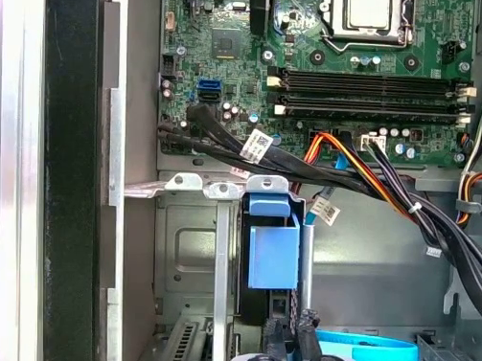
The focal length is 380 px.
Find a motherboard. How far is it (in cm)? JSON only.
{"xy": [298, 44], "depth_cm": 29.5}
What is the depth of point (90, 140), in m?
0.136
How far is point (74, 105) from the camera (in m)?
0.136
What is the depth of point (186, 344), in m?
0.267
